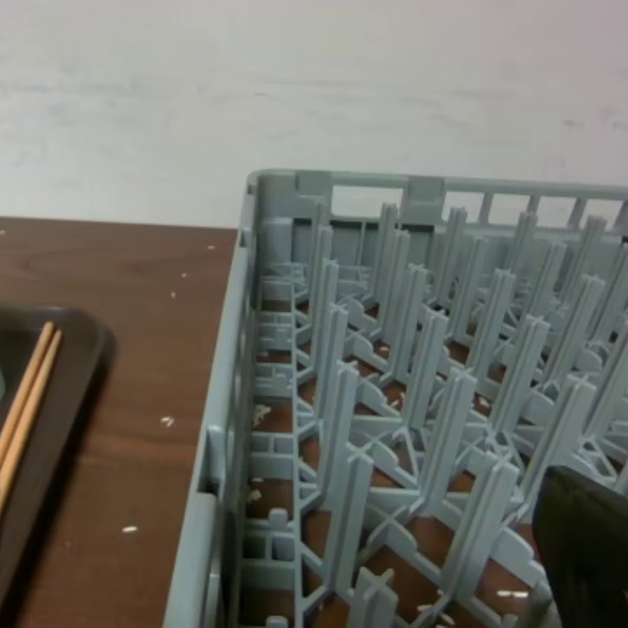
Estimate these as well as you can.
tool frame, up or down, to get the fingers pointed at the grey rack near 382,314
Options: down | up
down
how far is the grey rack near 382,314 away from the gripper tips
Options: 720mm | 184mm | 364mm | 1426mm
364mm
